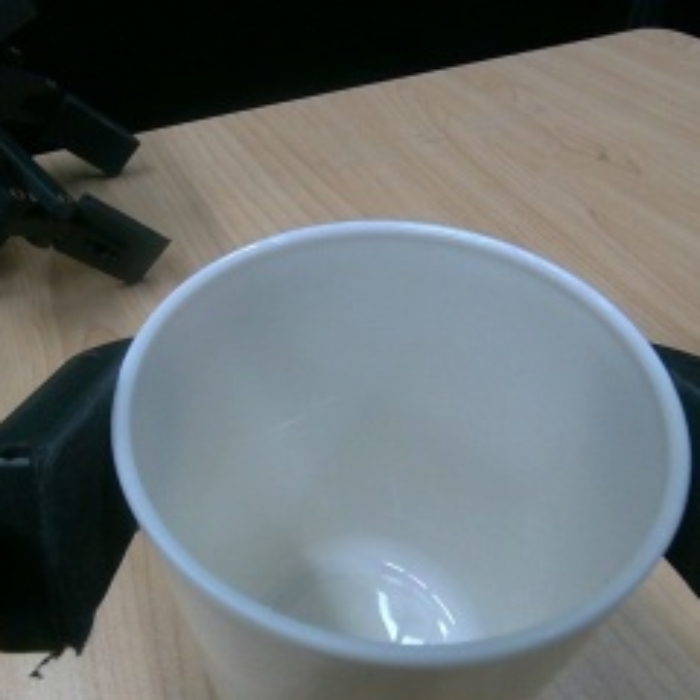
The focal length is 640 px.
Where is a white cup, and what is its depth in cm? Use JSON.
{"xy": [401, 430], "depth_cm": 13.2}
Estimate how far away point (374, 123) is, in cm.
37.1
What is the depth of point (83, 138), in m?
0.309
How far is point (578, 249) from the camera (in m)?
0.281
